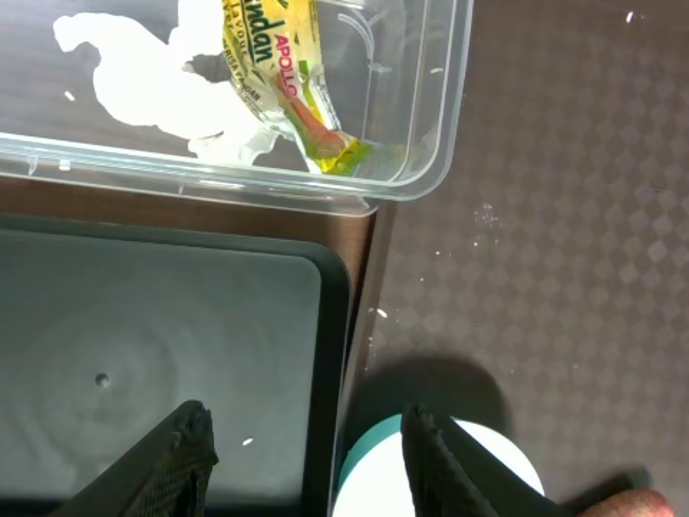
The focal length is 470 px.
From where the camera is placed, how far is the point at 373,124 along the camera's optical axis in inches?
11.20

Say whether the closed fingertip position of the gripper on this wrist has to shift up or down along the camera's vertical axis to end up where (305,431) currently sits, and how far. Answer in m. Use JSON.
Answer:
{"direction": "down", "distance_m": 0.072}

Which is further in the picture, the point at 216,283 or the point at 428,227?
the point at 428,227

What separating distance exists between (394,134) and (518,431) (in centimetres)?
20.6

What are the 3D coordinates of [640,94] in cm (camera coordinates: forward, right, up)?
(31.9, 19.2, 10.7)

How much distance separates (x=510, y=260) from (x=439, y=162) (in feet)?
0.470

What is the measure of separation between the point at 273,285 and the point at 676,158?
27.8cm

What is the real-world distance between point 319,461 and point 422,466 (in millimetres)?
218

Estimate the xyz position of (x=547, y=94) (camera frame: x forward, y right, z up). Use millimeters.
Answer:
(307, 128, 105)

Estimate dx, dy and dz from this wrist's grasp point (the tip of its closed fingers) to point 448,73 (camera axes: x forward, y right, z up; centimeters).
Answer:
(9.1, 5.0, 10.6)

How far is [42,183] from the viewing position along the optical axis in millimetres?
252

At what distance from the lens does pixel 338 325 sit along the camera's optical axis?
279mm

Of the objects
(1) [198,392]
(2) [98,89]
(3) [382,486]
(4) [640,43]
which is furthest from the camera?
(4) [640,43]

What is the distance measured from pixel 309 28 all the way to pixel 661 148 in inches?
9.64

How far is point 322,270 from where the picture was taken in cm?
28.2

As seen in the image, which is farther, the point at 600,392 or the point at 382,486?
the point at 600,392

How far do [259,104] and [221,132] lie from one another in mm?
27

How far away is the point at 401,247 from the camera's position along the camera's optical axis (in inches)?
11.50

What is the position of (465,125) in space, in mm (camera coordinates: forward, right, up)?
(297, 75, 83)

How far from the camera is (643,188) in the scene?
322mm

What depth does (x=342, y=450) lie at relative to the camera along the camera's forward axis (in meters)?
0.288

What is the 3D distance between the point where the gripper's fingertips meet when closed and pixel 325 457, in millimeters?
205

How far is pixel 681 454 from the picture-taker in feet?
1.093

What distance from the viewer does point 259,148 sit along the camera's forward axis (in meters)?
0.238

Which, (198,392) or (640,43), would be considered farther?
(640,43)

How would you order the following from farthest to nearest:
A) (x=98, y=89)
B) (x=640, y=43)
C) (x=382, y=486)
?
(x=640, y=43) → (x=382, y=486) → (x=98, y=89)

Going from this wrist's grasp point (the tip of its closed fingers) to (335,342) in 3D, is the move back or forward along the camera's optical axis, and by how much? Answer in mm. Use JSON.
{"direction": "forward", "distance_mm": 186}
